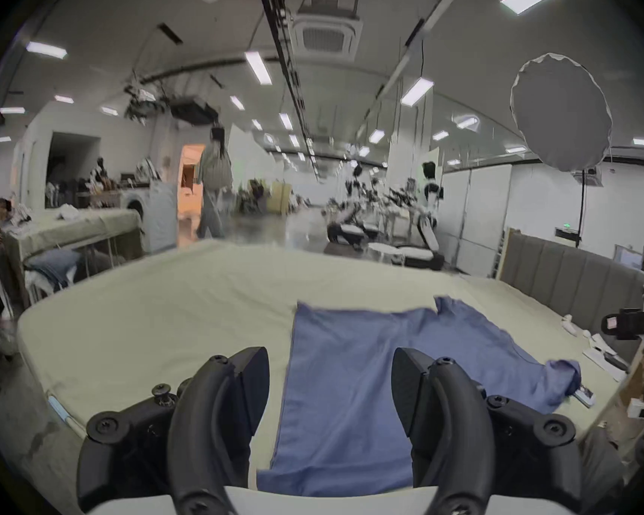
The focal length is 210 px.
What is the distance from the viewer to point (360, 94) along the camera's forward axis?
610.8 cm

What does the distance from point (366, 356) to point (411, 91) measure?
500.4 centimetres

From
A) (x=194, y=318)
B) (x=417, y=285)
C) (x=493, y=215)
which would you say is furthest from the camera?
(x=493, y=215)

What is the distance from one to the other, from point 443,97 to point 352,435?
8.90 meters

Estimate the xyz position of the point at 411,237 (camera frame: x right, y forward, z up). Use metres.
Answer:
(2.247, 5.019, 0.501)

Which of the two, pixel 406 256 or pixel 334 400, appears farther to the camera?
pixel 406 256

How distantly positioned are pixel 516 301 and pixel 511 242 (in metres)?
0.52

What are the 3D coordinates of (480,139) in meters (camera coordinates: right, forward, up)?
(6.621, 6.404, 4.993)

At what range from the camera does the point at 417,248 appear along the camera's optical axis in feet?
8.79

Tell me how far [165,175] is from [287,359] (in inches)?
333.35

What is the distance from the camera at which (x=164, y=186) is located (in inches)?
80.49

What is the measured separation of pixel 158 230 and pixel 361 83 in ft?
24.05

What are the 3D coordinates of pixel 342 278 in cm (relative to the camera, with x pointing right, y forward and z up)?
(8.3, 84.3, -8.5)

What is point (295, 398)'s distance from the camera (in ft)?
0.90

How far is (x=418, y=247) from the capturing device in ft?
9.19

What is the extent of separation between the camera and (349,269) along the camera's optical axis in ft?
3.27

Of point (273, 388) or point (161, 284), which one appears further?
point (161, 284)

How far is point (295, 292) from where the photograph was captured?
65.6cm

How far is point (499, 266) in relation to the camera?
45.78 inches

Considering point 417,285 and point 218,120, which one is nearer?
point 417,285

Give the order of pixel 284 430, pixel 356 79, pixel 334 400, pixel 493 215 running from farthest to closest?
1. pixel 356 79
2. pixel 493 215
3. pixel 334 400
4. pixel 284 430

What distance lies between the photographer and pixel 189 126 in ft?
19.27

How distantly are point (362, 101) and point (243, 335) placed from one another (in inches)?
346.42
